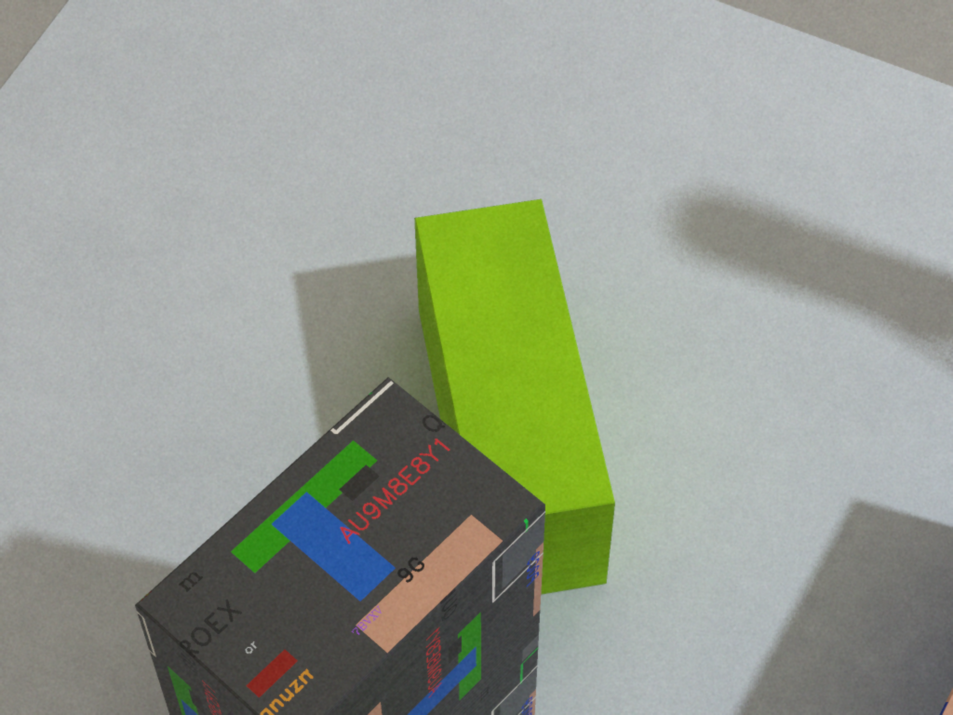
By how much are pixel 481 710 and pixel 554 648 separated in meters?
0.082

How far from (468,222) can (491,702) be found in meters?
0.184

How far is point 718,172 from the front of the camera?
0.874 meters

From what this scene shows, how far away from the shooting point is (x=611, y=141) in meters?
0.882

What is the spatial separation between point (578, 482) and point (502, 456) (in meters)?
0.027

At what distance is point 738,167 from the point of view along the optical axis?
875 mm

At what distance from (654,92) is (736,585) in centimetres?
22.4

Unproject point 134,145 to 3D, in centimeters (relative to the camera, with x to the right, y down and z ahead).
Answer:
(-13.8, -8.5, 88.2)

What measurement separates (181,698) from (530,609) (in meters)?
0.108

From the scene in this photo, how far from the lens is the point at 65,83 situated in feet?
2.949

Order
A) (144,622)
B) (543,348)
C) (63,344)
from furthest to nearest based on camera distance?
(63,344), (543,348), (144,622)

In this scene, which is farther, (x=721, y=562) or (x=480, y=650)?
(x=721, y=562)

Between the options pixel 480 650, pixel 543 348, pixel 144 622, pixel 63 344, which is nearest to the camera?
pixel 144 622

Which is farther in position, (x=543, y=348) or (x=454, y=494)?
(x=543, y=348)

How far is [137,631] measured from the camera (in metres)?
0.770

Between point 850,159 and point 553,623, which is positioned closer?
point 553,623

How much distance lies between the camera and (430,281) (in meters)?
0.772

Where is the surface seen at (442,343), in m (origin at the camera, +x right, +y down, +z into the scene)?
(-0.012, -0.005, 0.759)

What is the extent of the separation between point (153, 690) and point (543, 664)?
0.136m

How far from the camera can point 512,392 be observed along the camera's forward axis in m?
0.748

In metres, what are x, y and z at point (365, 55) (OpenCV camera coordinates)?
(-0.046, -0.125, 0.906)

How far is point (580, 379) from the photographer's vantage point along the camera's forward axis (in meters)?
0.751

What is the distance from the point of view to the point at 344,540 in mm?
605
